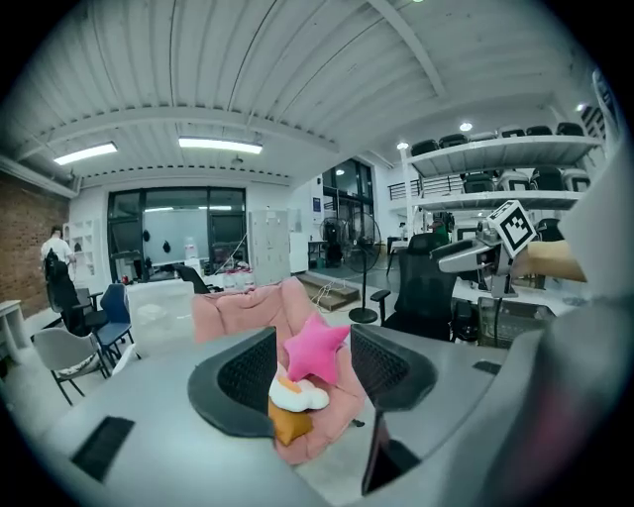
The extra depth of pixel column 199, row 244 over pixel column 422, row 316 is 1.90 m.
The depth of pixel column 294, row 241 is 3.52 m.
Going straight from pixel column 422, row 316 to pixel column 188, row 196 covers 4.33 m.
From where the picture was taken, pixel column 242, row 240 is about 3.32 m away.
